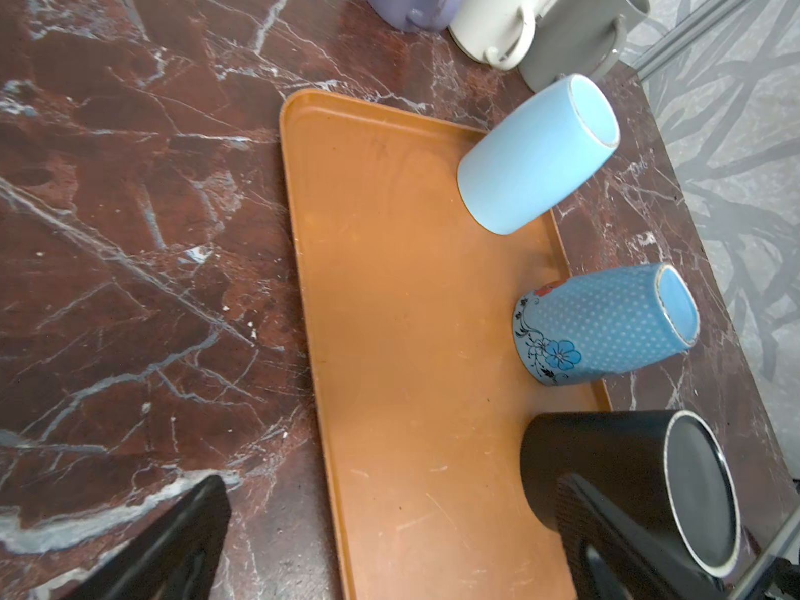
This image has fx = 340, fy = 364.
Suppose you trimmed away the right half of the picture. Would most of the white-dotted blue ceramic mug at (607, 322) remain?
A: yes
B: no
B
Which way should the white-dotted blue ceramic mug be pushed to move it toward the middle of the photo, right or left?
A: left
B: right
A
